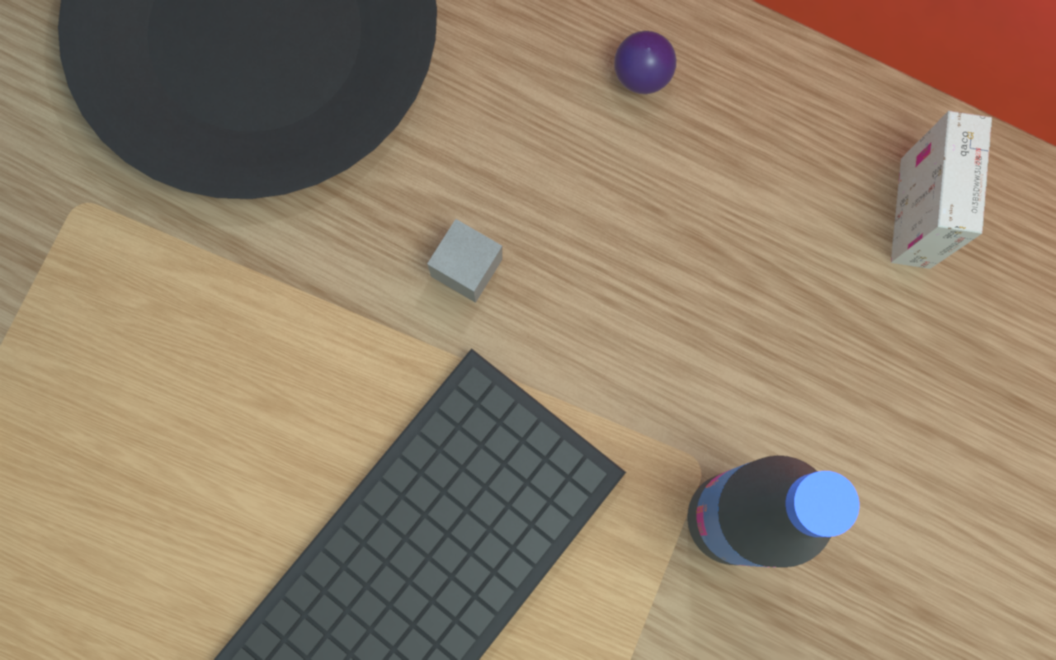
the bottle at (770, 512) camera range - 58.3 centimetres
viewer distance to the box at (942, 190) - 71.4 centimetres
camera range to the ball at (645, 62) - 78.0 centimetres
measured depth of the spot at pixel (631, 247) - 79.8 centimetres
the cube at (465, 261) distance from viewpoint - 75.8 centimetres
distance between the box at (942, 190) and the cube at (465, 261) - 30.0 centimetres
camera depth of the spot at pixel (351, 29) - 82.1 centimetres
